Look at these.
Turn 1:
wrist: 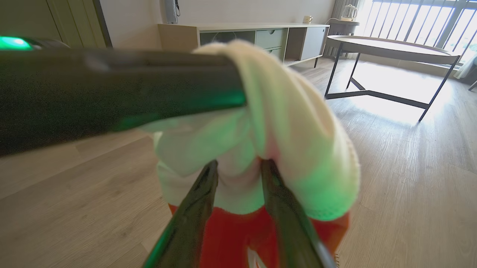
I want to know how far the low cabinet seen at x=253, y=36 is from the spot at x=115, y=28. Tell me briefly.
About 894 mm.

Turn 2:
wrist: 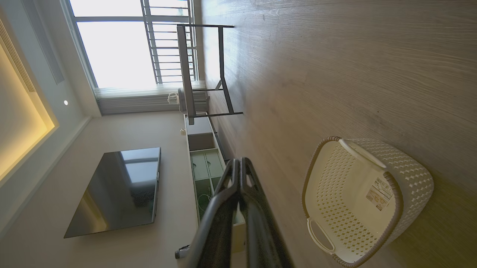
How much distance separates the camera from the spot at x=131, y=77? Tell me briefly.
That's 3502 mm.

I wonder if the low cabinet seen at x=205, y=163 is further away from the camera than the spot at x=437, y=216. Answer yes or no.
yes

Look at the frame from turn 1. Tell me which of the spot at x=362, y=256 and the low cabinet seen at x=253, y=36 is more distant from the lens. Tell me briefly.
That would be the low cabinet seen at x=253, y=36.

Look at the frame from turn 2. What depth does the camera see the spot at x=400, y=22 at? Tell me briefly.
397 mm from the camera.

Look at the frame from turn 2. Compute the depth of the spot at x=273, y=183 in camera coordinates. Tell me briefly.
Around 1159 mm.

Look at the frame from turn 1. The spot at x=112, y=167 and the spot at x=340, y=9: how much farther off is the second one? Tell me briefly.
Just about 1722 mm.

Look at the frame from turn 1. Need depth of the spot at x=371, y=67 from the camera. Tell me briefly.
It's 2507 mm away.

